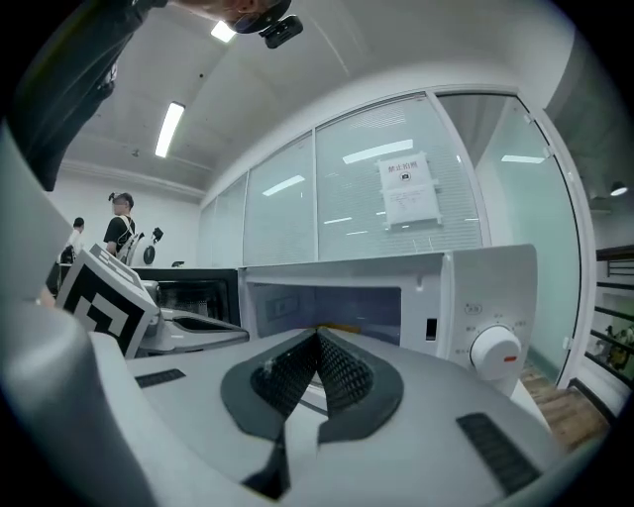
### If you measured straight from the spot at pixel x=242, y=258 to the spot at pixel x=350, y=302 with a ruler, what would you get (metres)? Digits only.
1.66

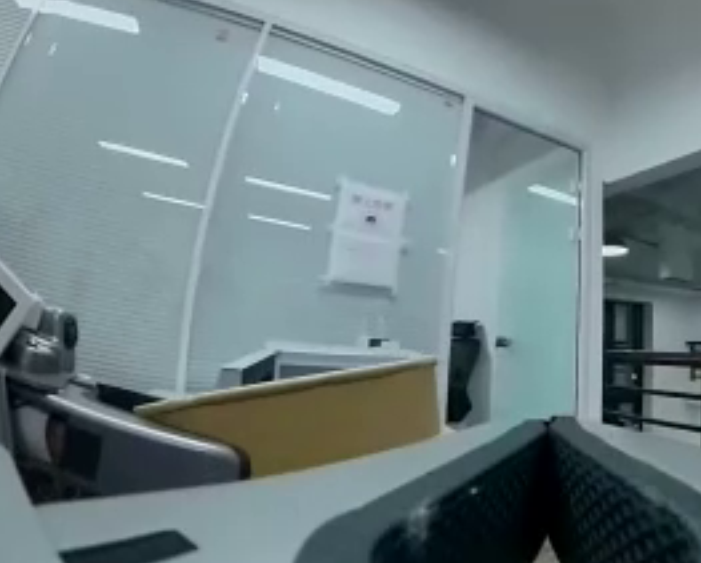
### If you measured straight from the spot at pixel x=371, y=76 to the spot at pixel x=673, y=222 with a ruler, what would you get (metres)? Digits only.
4.94

